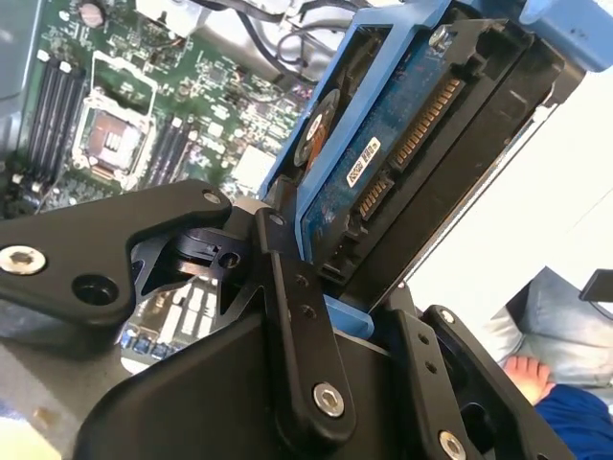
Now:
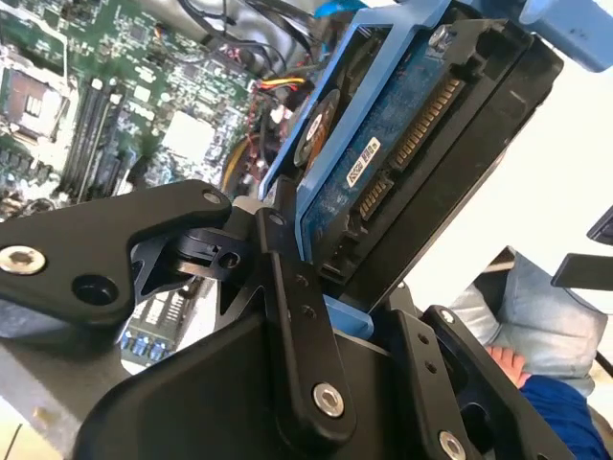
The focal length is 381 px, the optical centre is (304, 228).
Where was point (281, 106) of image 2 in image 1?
hidden
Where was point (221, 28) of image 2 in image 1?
[295, 70]
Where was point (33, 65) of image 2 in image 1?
[117, 105]
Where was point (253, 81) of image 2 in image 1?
hidden
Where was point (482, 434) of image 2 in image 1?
on the gripper
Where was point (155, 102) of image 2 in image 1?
[227, 136]
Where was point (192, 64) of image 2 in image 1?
[266, 103]
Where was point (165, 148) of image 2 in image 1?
[232, 179]
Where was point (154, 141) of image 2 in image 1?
[223, 172]
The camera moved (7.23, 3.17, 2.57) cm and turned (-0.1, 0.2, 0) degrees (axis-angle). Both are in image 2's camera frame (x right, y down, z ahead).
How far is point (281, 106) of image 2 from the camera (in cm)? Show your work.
In image 1: hidden, so can't triangulate
Depth by eye ≈ 36.9 cm
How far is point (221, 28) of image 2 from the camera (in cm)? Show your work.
In image 1: (295, 70)
Lens distortion: small
With the camera's turn undone = (295, 70) rotated by (0.1, -0.2, 0) degrees = (294, 69)
Disparity in x = 294 − 221 = 73 px
Pixels from centre = 294 − 304 = -10 px
Depth = (focal length × move right − pixels from centre × move ahead) ÷ disparity = (381 × 7.23 − (-10) × 2.57) ÷ 73 = (2754.63 − (-25.7)) ÷ 73 = 2780.33 ÷ 73 = 38.1 cm
